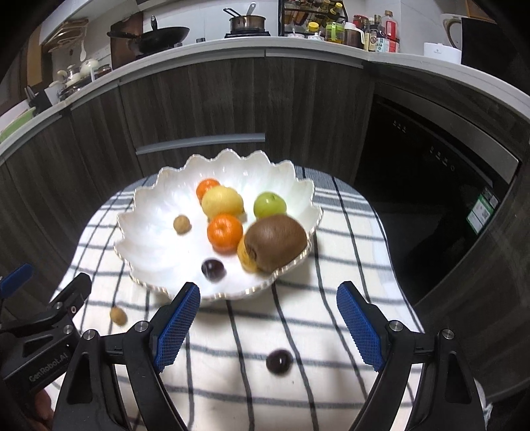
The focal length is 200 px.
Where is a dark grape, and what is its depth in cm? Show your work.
Position in the image: (212, 268)
Endpoints: (203, 274), (223, 264)
Apparent span = sqrt((223 - 203)**2 + (274 - 264)**2) = 22 px
True span ~ 2.7 cm
Distance = focal length * true span / apparent span = 200 * 2.7 / 22 = 24.5 cm
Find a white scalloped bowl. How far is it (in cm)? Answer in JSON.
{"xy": [162, 259], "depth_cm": 26.1}
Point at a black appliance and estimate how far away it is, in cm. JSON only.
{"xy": [435, 178], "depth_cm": 35.9}
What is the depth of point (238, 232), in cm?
26.1
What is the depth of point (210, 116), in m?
0.674
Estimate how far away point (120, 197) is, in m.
0.388
